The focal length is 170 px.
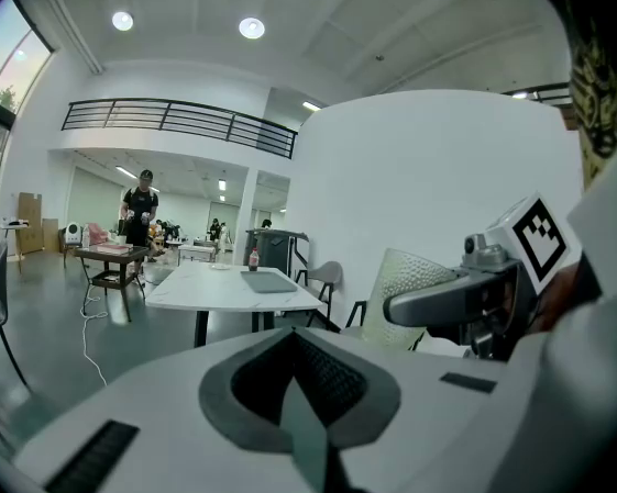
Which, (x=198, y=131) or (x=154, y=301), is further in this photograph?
(x=198, y=131)

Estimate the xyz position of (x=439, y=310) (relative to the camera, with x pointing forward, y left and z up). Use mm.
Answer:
(95, -90, -43)

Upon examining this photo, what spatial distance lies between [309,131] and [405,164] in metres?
2.501

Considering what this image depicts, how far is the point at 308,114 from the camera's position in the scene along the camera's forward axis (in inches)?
183.66

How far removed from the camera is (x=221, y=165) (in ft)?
10.365

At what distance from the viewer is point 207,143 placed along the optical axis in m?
2.705

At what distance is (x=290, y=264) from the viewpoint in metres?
2.086

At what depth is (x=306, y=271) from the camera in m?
2.045

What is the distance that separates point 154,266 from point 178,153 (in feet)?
9.110

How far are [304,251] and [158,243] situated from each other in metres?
5.429

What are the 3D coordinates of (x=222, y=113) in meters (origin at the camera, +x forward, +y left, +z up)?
(2.810, 1.854, 3.010)

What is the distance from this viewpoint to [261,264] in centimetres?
199.6

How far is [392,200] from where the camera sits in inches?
57.40

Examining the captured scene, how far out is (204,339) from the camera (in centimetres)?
62.4

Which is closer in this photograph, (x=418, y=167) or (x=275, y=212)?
(x=418, y=167)

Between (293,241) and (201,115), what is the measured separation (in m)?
3.546

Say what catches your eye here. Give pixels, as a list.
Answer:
- cup (415, 280)

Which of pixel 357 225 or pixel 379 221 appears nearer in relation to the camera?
pixel 379 221
